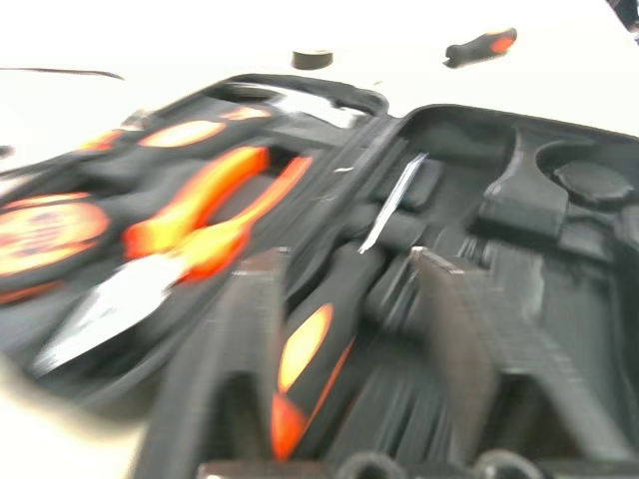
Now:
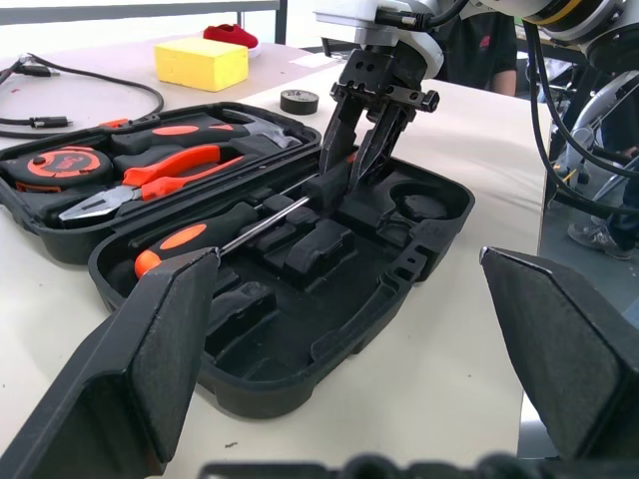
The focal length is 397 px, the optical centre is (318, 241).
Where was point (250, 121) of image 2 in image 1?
[279, 96]
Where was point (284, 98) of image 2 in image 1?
[297, 53]
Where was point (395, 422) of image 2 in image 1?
out of view
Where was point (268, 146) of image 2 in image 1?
[324, 130]
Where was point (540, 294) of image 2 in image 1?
on the gripper
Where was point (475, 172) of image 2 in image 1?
[586, 105]
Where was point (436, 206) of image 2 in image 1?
[607, 175]
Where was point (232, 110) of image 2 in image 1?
[244, 83]
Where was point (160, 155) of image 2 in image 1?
[176, 181]
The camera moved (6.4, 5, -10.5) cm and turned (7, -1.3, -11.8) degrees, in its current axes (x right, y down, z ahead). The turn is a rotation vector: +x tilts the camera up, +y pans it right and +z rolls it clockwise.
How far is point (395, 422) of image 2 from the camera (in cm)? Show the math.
Same point in image 1: out of view, so can't triangulate
Estimated depth ≈ 17.0 cm
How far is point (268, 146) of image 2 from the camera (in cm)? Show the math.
Same point in image 1: (324, 130)
Lens distortion: small
Without the rotation = (324, 130) rotated by (-7, 1.3, 11.8) degrees = (350, 185)
Disparity in x = 350 - 268 = 82 px
Pixels from centre = 350 - 318 = 32 px
Depth = (focal length · move right - pixels from centre · move ahead) / disparity = (397 · 6.4 - 32 · (-10.5)) / 82 = (2540.8 - (-336)) / 82 = 2876.8 / 82 = 35.1 cm
